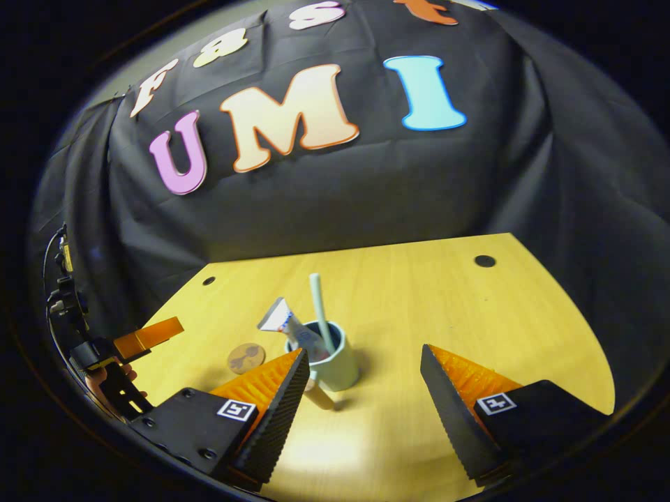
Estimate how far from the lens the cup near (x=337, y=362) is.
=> Approximately 22.4 centimeters.
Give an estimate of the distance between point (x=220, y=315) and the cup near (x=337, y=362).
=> Approximately 39.5 centimeters.
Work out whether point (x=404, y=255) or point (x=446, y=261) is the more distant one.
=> Point (x=404, y=255).
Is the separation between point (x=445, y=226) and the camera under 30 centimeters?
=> No.
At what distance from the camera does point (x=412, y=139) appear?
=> Approximately 49.8 centimeters.
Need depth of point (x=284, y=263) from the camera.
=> Approximately 68.8 centimeters.
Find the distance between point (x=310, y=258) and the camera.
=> Approximately 68.0 centimeters.
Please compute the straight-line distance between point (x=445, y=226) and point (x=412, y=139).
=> Approximately 30.1 centimeters.
